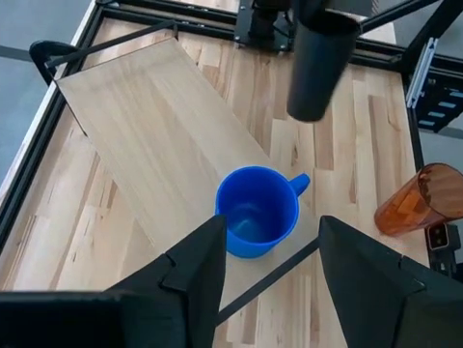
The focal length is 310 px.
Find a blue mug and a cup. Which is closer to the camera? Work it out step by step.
Blue mug: at (258, 202), depth ~ 38.8 cm
Cup: at (433, 201), depth ~ 47.2 cm
Depths: 38.8 < 47.2
Closer to the camera: blue mug
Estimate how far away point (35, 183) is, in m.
0.527
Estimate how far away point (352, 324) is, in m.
0.082
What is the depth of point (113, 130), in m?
0.431
